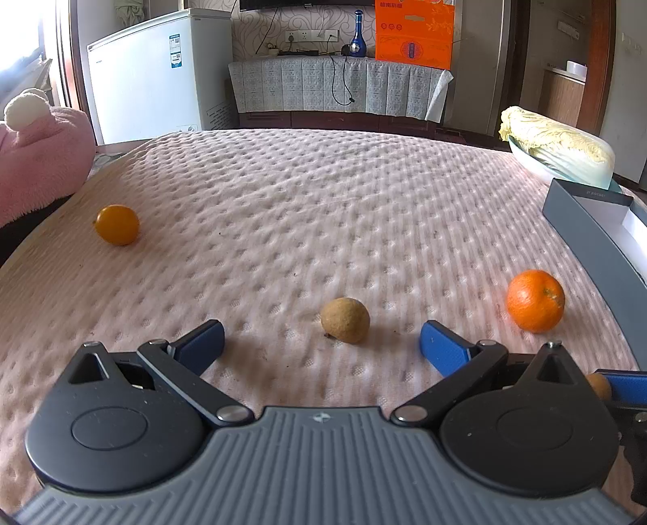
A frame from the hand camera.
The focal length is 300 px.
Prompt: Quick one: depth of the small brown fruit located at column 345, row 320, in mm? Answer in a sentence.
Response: From the lens, the small brown fruit located at column 345, row 320 is about 142 millimeters away.

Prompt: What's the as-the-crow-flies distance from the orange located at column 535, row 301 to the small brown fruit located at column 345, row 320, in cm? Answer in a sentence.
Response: Going straight from the orange located at column 535, row 301 to the small brown fruit located at column 345, row 320 covers 11.2 centimeters.

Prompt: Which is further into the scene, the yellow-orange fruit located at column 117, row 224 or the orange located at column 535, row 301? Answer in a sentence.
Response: In this photo, of the yellow-orange fruit located at column 117, row 224 and the orange located at column 535, row 301, the more distant one is the yellow-orange fruit.

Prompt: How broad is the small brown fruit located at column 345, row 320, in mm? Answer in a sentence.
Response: A gripper closing on the small brown fruit located at column 345, row 320 needs an opening of about 26 millimeters.

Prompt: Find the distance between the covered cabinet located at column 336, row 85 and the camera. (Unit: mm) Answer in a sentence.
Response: From where the picture was taken, the covered cabinet located at column 336, row 85 is about 1441 millimeters away.

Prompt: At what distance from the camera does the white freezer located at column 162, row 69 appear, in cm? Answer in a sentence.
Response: The range from the camera to the white freezer located at column 162, row 69 is 124.7 centimeters.

